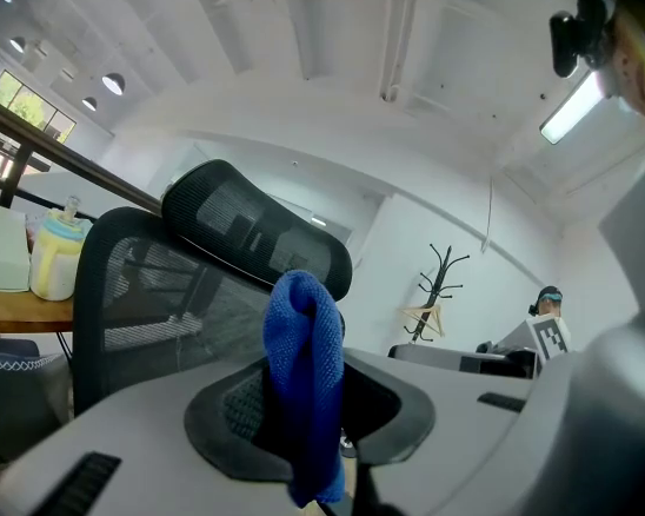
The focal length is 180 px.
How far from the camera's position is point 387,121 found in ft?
5.759

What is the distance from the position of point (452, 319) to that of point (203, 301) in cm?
183.1

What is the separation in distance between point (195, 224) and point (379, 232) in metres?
1.525

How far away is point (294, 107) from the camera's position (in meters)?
1.877

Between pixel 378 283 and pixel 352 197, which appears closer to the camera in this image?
pixel 378 283

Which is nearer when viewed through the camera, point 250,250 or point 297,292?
point 297,292

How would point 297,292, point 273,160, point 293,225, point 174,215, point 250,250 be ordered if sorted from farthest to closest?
1. point 273,160
2. point 293,225
3. point 250,250
4. point 174,215
5. point 297,292

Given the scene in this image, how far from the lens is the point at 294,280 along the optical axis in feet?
0.263

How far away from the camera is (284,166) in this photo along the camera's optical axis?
350.2cm

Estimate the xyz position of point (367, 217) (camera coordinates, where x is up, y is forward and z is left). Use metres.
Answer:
(0.851, 3.667, -0.953)

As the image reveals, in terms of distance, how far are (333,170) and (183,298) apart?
1.899 metres

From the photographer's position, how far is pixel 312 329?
0.239ft

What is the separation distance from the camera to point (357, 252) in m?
3.533

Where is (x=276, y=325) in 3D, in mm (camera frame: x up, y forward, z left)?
(-28, 69, 19)

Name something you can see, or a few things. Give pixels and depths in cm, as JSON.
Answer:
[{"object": "coat rack", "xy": [437, 282], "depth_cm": 121.5}, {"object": "cloth", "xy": [305, 365], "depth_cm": 7.0}]

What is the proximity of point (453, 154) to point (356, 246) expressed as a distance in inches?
90.16

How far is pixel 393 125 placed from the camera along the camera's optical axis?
1741 millimetres

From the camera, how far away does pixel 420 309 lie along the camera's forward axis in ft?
3.937
